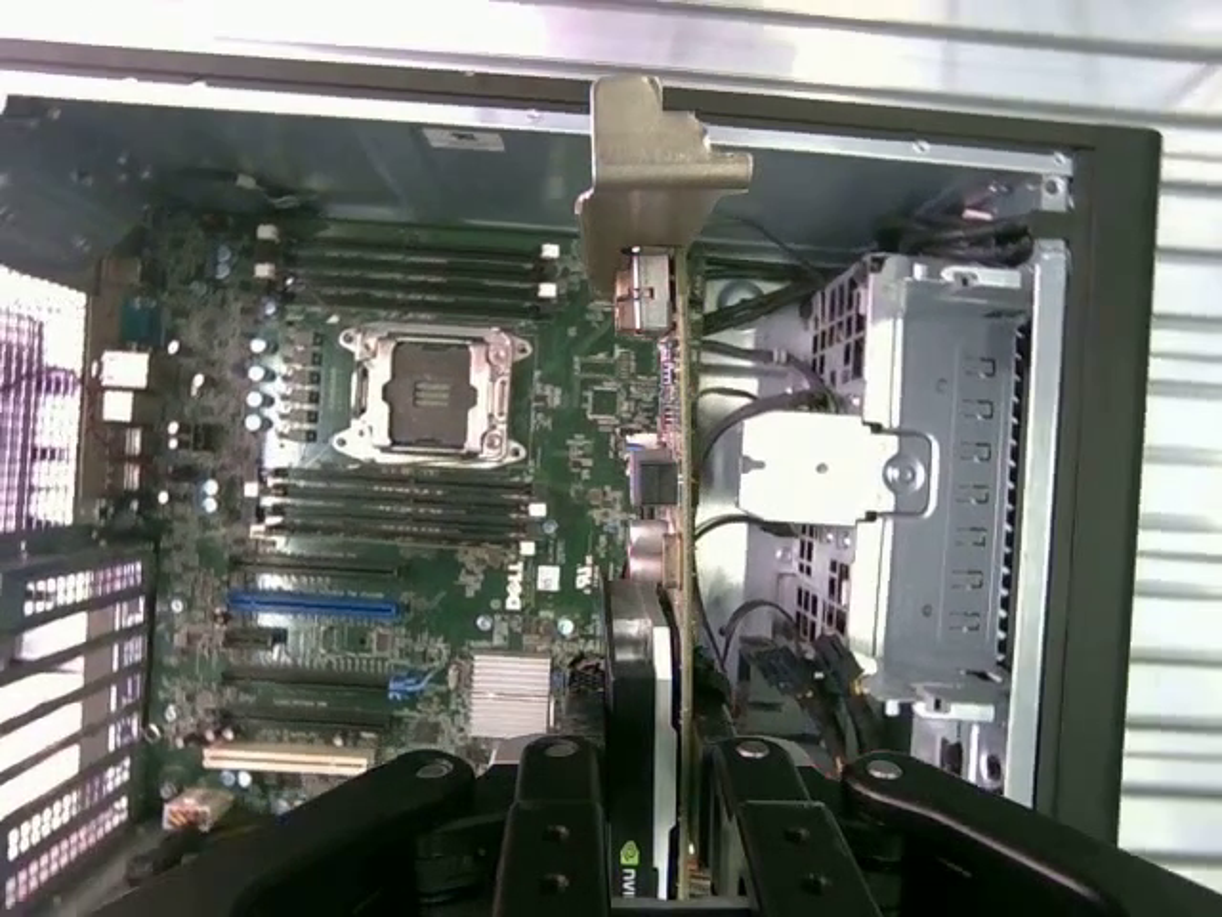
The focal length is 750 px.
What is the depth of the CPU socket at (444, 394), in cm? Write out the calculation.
Real span ≈ 8.3 cm
Edge pixels: (354, 392), (508, 397)
Span in the image = √((508 − 354)² + (397 − 392)²) = 154 px
Depth = focal length × real span / span in the image = 750 × 8.3 / 154 = 40.4 cm
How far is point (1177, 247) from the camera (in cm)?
43.2
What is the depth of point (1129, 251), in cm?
26.6
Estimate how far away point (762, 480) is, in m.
0.331
